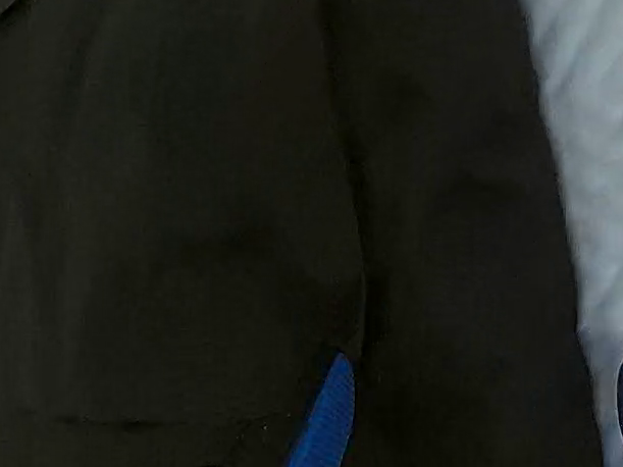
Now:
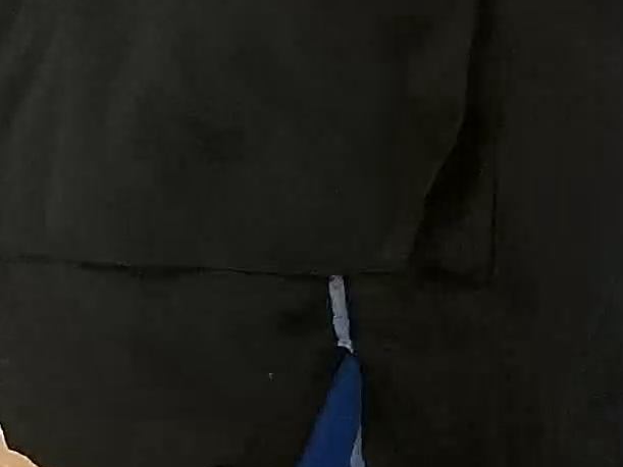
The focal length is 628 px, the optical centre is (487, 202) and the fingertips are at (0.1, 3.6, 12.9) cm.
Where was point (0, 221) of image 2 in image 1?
out of view
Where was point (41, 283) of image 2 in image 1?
[24, 434]
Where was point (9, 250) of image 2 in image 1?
out of view
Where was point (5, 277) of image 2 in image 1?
out of view
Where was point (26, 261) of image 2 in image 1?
[8, 414]
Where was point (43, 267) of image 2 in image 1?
[24, 419]
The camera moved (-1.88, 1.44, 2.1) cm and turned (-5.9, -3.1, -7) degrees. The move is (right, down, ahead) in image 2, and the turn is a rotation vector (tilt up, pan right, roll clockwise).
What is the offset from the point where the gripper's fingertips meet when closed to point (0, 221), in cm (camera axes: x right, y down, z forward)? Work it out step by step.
In image 1: out of view, so can't triangulate
Depth by eye: about 14.0 cm
Right of the camera: about -14.0 cm
Down from the camera: about 0.5 cm
Offset = (right, down, depth) - fingertips = (-14.0, 0.5, 14.0) - (0.1, 3.6, 12.9) = (-14.1, -3.1, 1.1) cm
Between the fingers? no
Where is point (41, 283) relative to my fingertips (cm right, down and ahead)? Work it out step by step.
In image 1: (24, 434)
Lens distortion: too large to triangulate
Depth by eye: about 14.0 cm
Right of the camera: about -12.3 cm
Down from the camera: about 2.2 cm
Offset = (right, down, depth) - fingertips = (-12.3, 2.2, 14.0) - (0.1, 3.6, 12.9) = (-12.4, -1.4, 1.1) cm
Between the fingers? no
